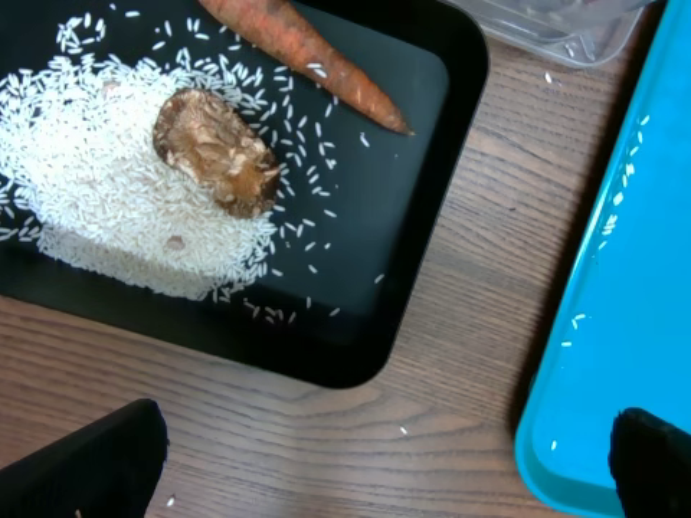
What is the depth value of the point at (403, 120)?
9.4 inches.
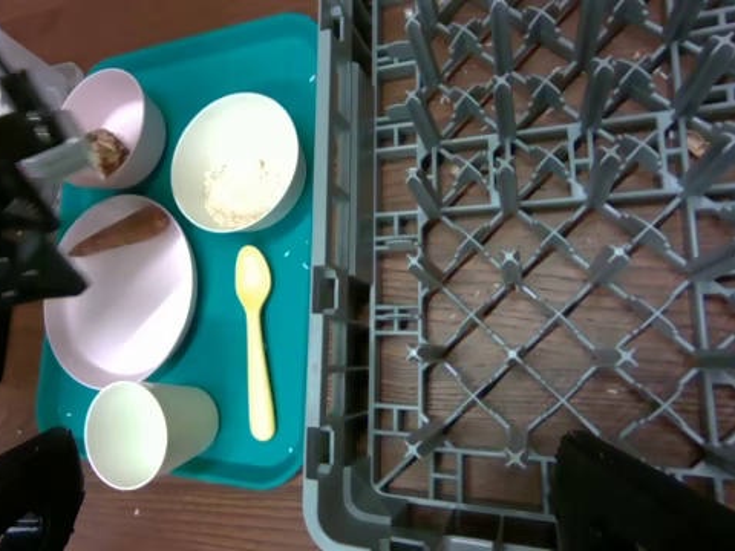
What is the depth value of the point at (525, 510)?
13.1 inches.
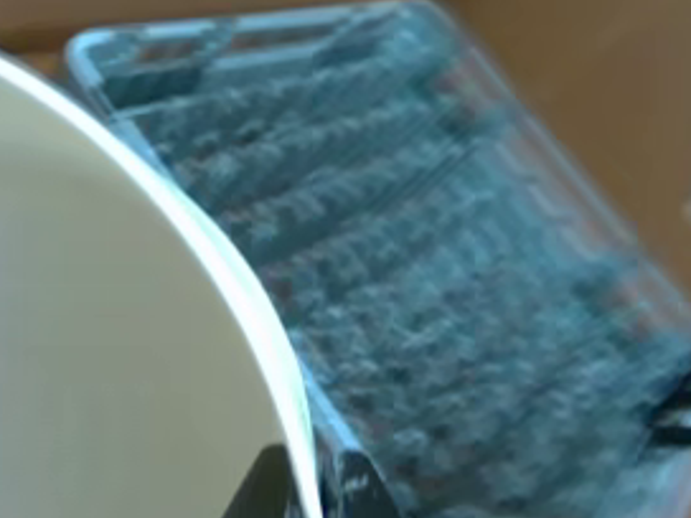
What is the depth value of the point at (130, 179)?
4.1 inches.
